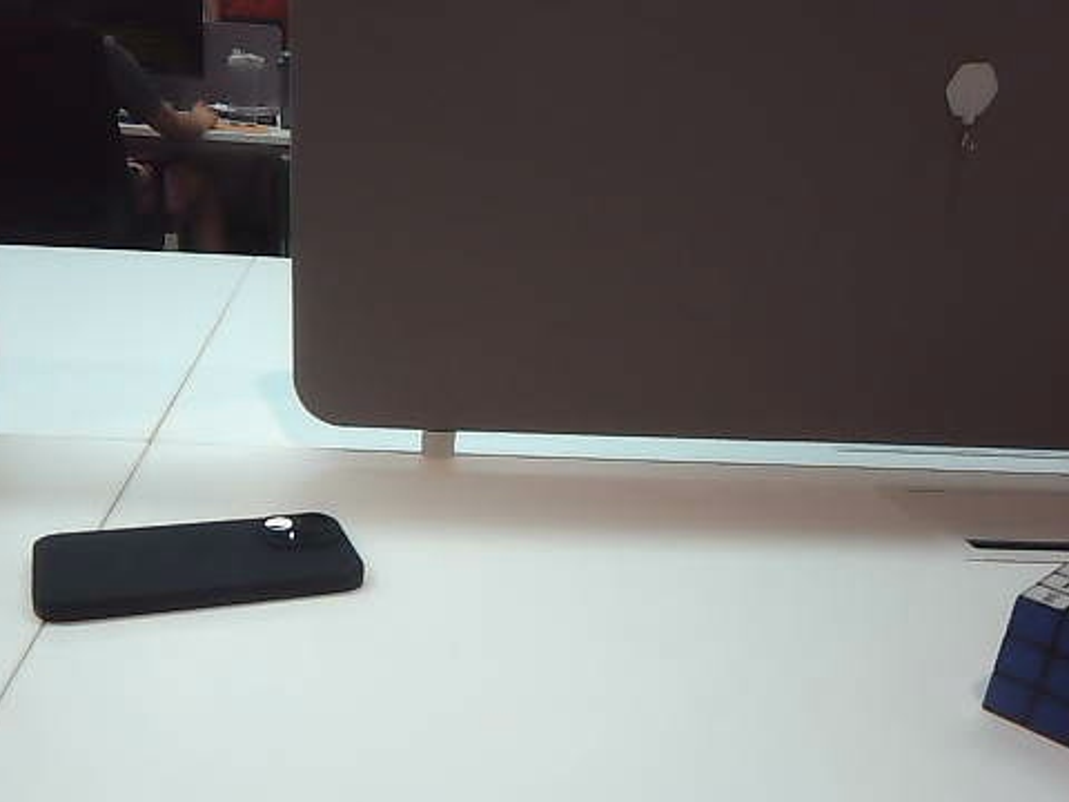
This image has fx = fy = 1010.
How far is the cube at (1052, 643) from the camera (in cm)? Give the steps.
Real span ~ 7.3 cm
Opposite edges: (1052, 571), (1052, 740)
Span in pixels = 740 - 571 = 169 px
Distance = focal length * real span / span in pixels = 1010 * 7.3 / 169 = 43.6 cm
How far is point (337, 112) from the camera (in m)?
0.601
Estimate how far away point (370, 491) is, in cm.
64.8
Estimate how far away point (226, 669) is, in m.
0.452
